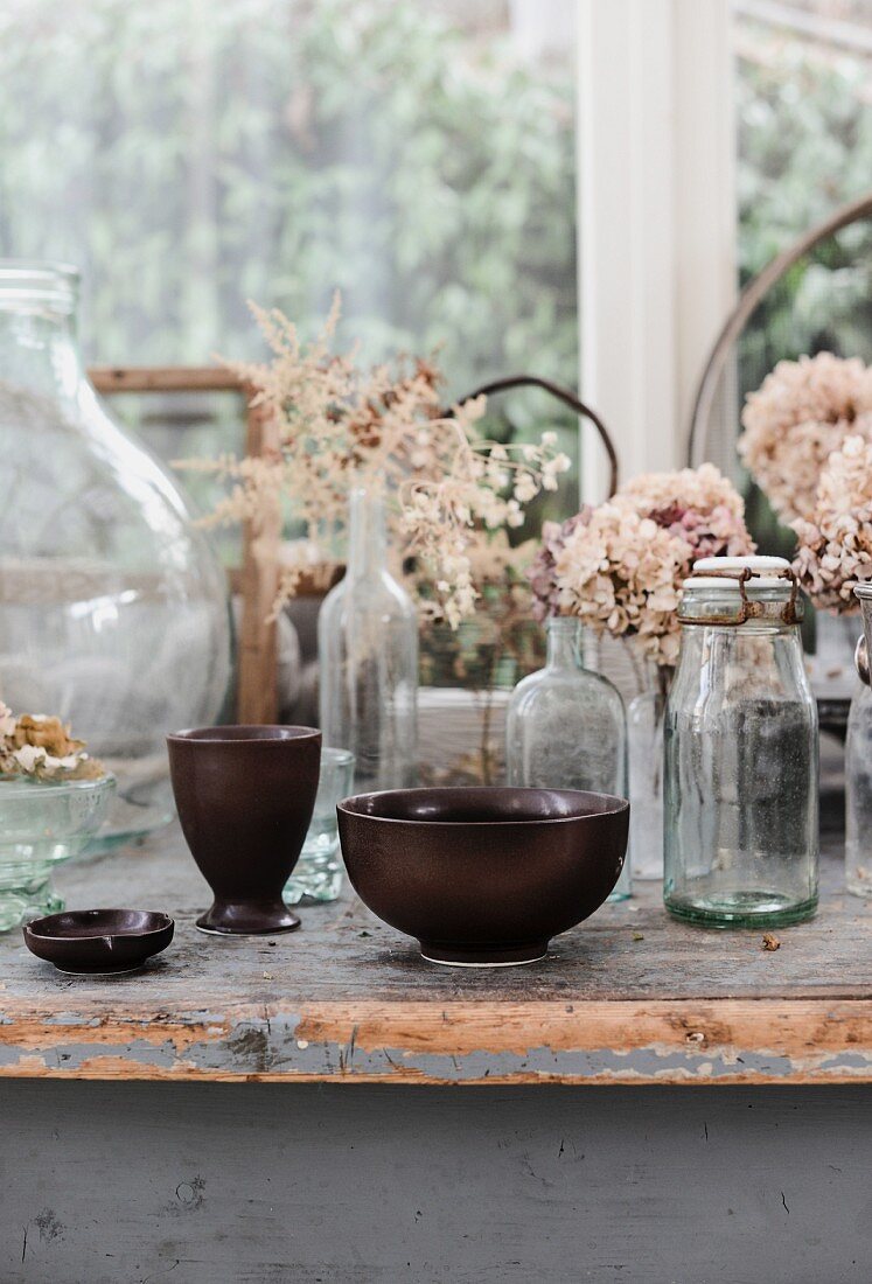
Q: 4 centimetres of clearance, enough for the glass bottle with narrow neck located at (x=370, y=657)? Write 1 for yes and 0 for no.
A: 0
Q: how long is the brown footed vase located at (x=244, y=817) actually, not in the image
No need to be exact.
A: About 10 centimetres
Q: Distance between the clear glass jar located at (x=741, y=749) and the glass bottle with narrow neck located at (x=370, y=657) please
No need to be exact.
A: About 26 centimetres
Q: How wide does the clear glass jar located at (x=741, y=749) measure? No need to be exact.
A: About 8 centimetres
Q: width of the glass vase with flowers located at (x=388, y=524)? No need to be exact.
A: About 21 centimetres
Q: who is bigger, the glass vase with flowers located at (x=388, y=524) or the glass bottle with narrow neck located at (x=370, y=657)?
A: The glass vase with flowers
